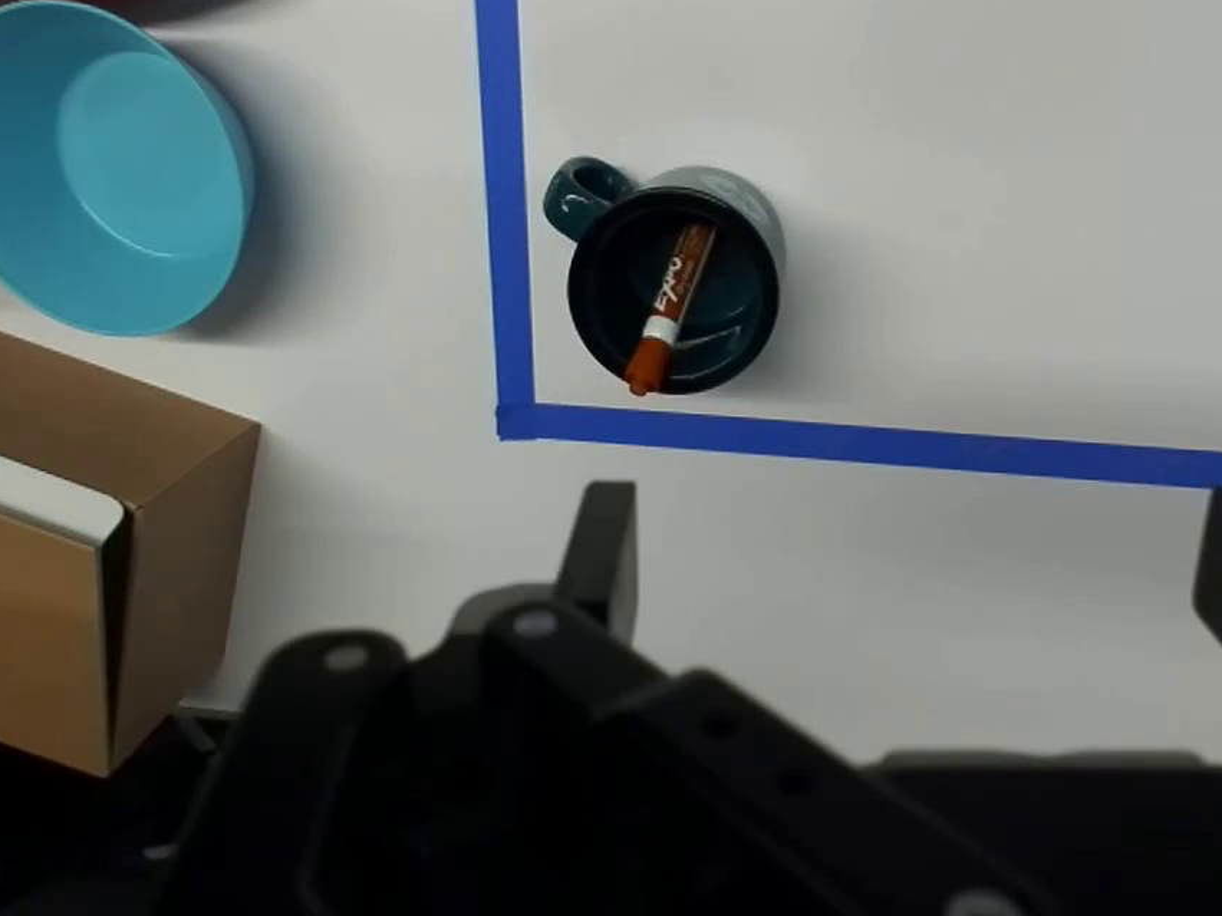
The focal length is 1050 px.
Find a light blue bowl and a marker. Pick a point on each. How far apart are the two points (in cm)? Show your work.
Light blue bowl: at (92, 164), depth ≈ 62.0 cm
Marker: at (646, 368), depth ≈ 51.0 cm
Gap in the image plane ≈ 35.5 cm
Depth gap = 62.0 - 51.0 = 11.0 cm
Total distance = sqrt(gap in the image plane^2 + depth gap^2) = sqrt(35.5^2 + 11.0^2) = 37.2 cm
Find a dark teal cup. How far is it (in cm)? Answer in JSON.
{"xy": [622, 217], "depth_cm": 50.1}
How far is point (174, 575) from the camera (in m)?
0.631
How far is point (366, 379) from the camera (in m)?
0.654
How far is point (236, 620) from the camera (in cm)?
74.7
